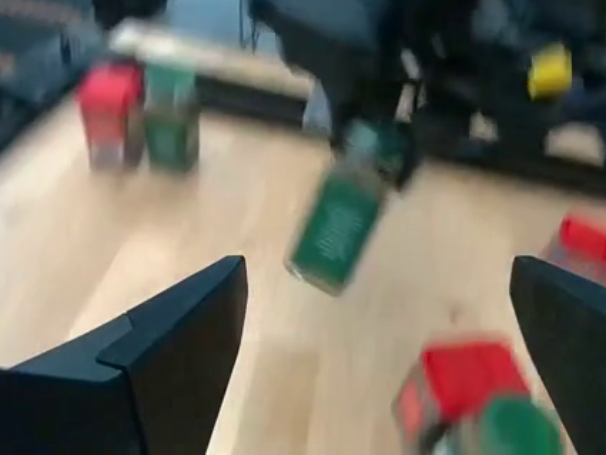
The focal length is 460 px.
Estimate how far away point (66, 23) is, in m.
2.283
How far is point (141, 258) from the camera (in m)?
0.399
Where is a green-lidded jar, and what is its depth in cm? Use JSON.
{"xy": [171, 100], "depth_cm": 42.2}
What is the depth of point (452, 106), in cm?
22.5
